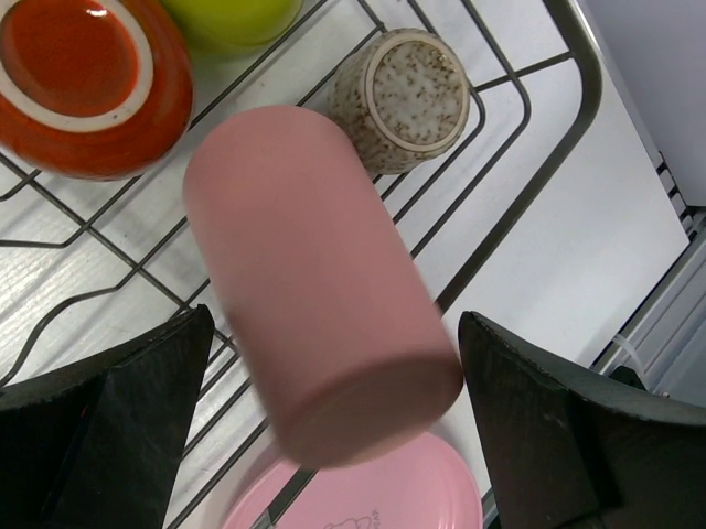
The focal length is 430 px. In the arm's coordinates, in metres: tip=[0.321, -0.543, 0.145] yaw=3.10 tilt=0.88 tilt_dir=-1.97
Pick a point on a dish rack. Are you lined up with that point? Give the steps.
Dish rack: pixel (84, 254)
Where the gripper would land if lowered vertically: (334, 318)
Gap right in the picture: about -0.095 m
Gap up in the picture: about 0.017 m
Picture right, in the arm's axes = (cos(yaw), sin(yaw)) = (cos(3.10), sin(3.10)) = (-0.999, 0.042)
Picture up, in the arm's axes = (-sin(yaw), cos(yaw)) = (-0.042, -0.999)
Move = gap right * picture right + gap up * picture up = -0.095 * (-0.999, 0.042) + 0.017 * (-0.042, -0.999) = (0.094, -0.021) m
New position = tip + move = (0.321, -0.543) + (0.094, -0.021) = (0.415, -0.564) m
Length of the move = sqrt(0.094^2 + (-0.021)^2) = 0.096 m
Lined up (within 0.02 m)? 0.096 >= 0.02, so no
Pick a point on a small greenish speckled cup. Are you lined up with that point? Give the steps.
Small greenish speckled cup: pixel (400, 94)
Where the gripper would land if lowered vertically: (334, 318)
Gap right in the picture: about 0.056 m
Gap up in the picture: about 0.098 m
Picture right, in the arm's axes = (cos(yaw), sin(yaw)) = (cos(3.10), sin(3.10)) = (-0.999, 0.042)
Picture up, in the arm's axes = (-sin(yaw), cos(yaw)) = (-0.042, -0.999)
Move = gap right * picture right + gap up * picture up = 0.056 * (-0.999, 0.042) + 0.098 * (-0.042, -0.999) = (-0.060, -0.096) m
New position = tip + move = (0.321, -0.543) + (-0.060, -0.096) = (0.261, -0.639) m
Length of the move = sqrt((-0.060)^2 + (-0.096)^2) = 0.113 m
Lined up (within 0.02 m)? 0.113 >= 0.02, so no
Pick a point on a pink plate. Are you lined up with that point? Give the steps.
Pink plate: pixel (420, 487)
Where the gripper would land if lowered vertically: (334, 318)
Gap right in the picture: about 0.113 m
Gap up in the picture: about -0.156 m
Picture right, in the arm's axes = (cos(yaw), sin(yaw)) = (cos(3.10), sin(3.10)) = (-0.999, 0.042)
Picture up, in the arm's axes = (-sin(yaw), cos(yaw)) = (-0.042, -0.999)
Move = gap right * picture right + gap up * picture up = 0.113 * (-0.999, 0.042) + (-0.156) * (-0.042, -0.999) = (-0.106, 0.161) m
New position = tip + move = (0.321, -0.543) + (-0.106, 0.161) = (0.215, -0.382) m
Length of the move = sqrt((-0.106)^2 + 0.161^2) = 0.193 m
Lined up (within 0.02 m)? 0.193 >= 0.02, so no
